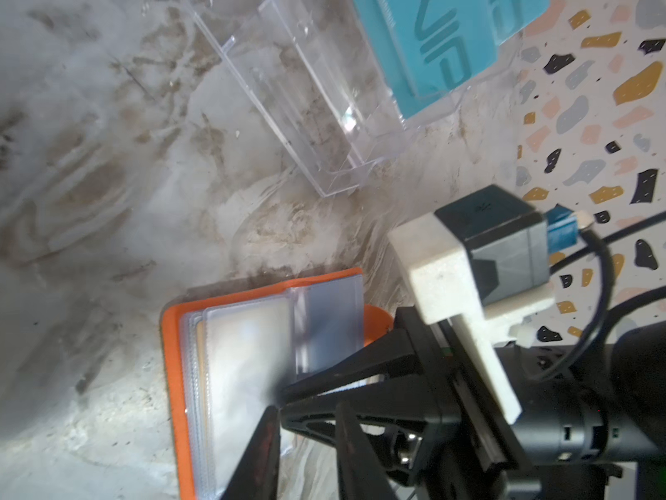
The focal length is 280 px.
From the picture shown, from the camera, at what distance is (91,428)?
107 millimetres

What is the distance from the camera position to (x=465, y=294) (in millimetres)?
103

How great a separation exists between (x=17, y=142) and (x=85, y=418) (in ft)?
0.339

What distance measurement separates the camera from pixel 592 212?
57.4 cm

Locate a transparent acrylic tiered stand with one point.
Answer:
[302, 99]

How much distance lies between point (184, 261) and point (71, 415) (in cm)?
7.3

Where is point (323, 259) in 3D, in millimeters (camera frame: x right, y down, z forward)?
(-8, 7, 205)

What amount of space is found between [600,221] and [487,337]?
0.631 meters

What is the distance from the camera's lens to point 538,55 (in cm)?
61.0

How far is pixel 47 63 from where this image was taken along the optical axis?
0.320 ft

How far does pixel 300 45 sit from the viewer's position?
0.185m

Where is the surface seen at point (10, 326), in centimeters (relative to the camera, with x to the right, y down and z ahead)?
(-11.7, 2.5, 9.0)

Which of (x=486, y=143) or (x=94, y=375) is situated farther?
(x=486, y=143)

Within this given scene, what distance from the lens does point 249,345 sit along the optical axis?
153 mm

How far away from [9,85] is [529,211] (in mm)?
181

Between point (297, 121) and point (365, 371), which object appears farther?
point (297, 121)

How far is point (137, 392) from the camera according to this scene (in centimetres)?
11.9

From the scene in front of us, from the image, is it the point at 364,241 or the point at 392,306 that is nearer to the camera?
the point at 364,241
